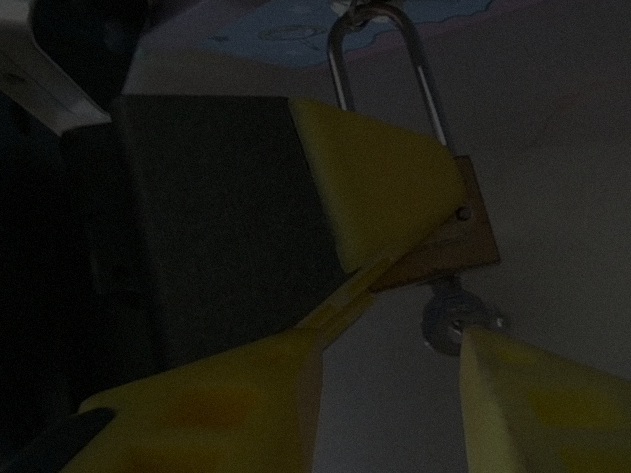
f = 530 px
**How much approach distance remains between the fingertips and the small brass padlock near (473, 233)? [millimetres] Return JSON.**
{"value_mm": 26}

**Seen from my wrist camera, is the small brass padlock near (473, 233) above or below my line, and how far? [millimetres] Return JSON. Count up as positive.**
{"up_mm": 8}

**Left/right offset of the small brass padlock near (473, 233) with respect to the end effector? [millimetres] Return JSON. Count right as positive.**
{"right_mm": 18}

